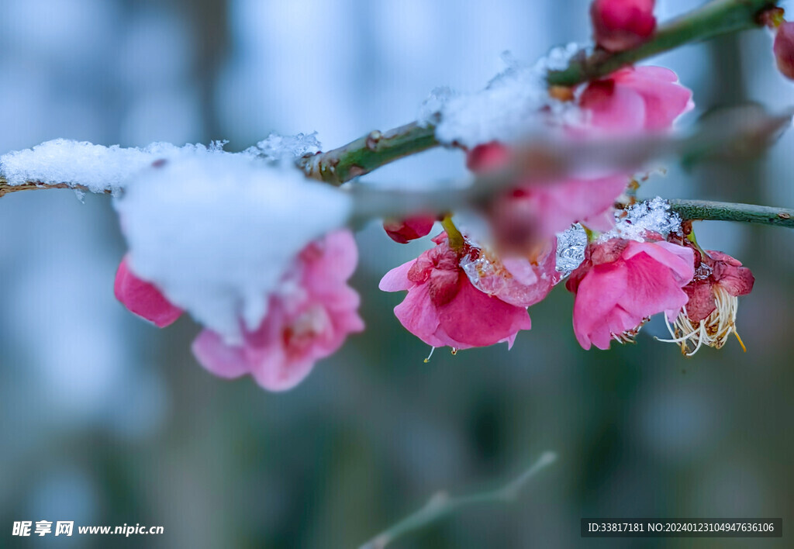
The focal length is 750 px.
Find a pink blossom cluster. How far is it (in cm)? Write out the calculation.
Pixel: (284, 323)
Endpoints: (132, 312), (358, 304)
Size in the image = √((358 − 132)² + (312 − 304)²) = 226 px
Real size ≈ 3.7 cm
Distance = focal length × real size ÷ size in the image = 750 × 3.7 ÷ 226 = 12.3 cm
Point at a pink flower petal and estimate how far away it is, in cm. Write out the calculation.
Pixel: (143, 297)
Endpoints: (116, 273), (172, 322)
Size in the image = √((172 − 116)² + (322 − 273)²) = 74 px
Real size ≈ 1.3 cm
Distance = focal length × real size ÷ size in the image = 750 × 1.3 ÷ 74 = 13.2 cm
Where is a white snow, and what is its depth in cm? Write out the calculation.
Pixel: (223, 232)
Endpoints: (129, 246), (350, 212)
Size in the image = √((350 − 129)² + (246 − 212)²) = 224 px
Real size ≈ 3.3 cm
Distance = focal length × real size ÷ size in the image = 750 × 3.3 ÷ 224 = 11.0 cm
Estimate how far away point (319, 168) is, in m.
0.133
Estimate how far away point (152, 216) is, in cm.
11.1
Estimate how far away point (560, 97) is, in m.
0.121
